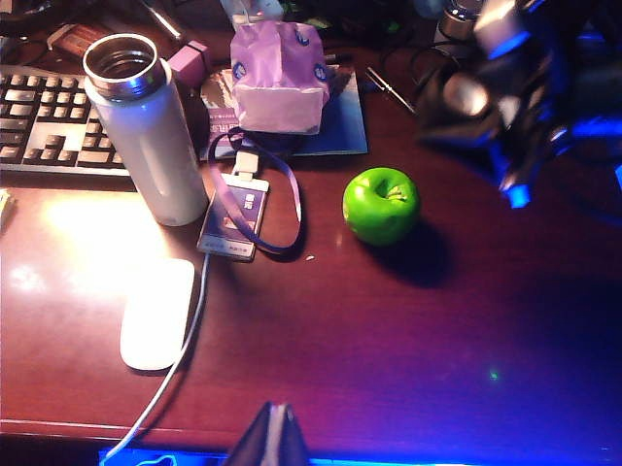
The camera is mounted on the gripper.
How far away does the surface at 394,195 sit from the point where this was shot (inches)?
18 inches

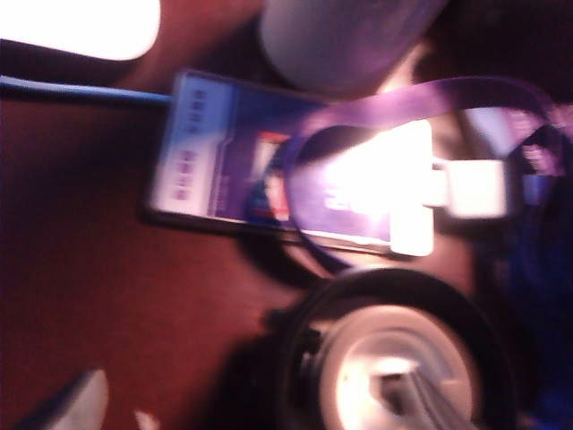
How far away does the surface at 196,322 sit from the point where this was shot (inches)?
5 inches

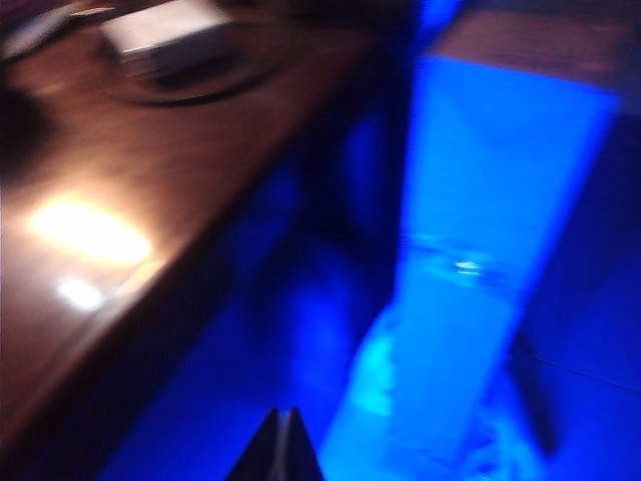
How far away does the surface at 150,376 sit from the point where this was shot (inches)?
9 inches

